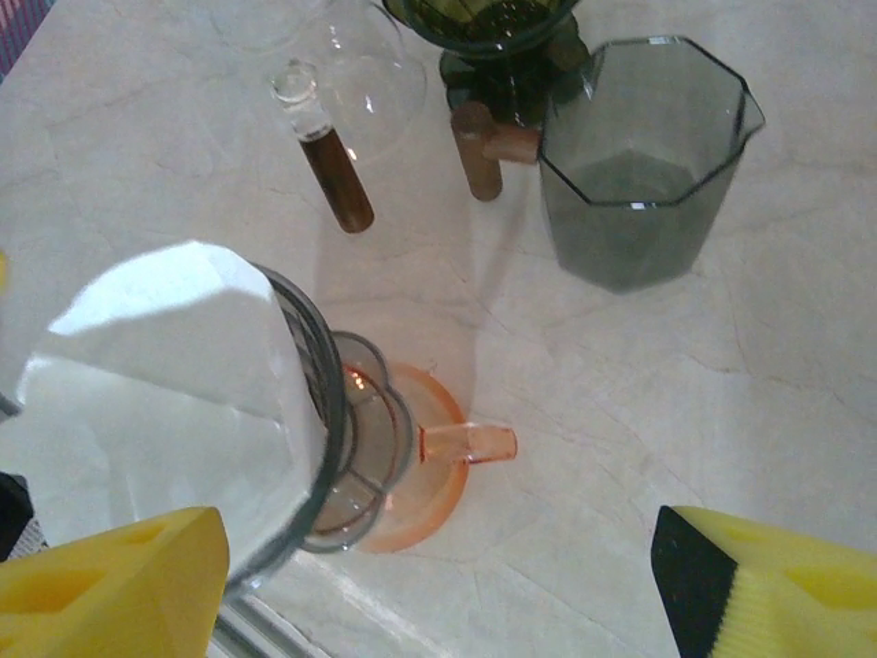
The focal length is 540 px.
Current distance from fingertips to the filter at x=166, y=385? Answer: Approximately 4.3 inches.
